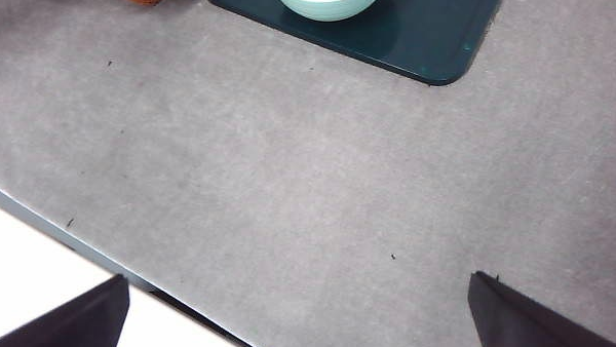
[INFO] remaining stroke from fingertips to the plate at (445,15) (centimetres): 32.7
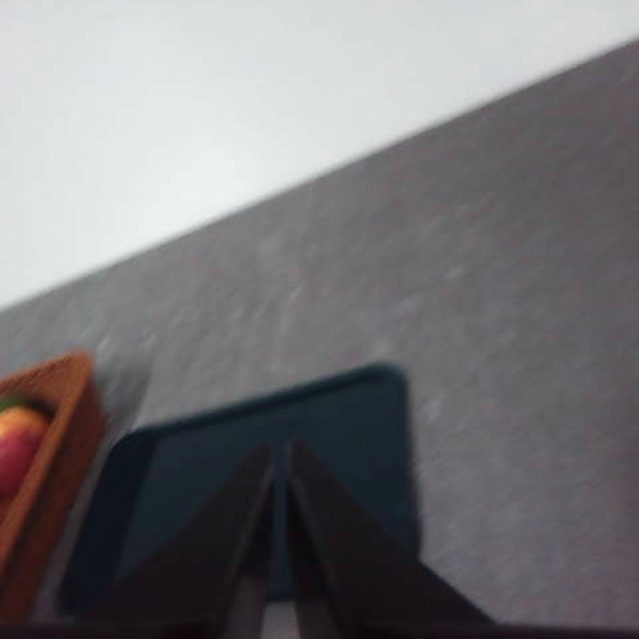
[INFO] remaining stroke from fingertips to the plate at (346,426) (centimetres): 25.5
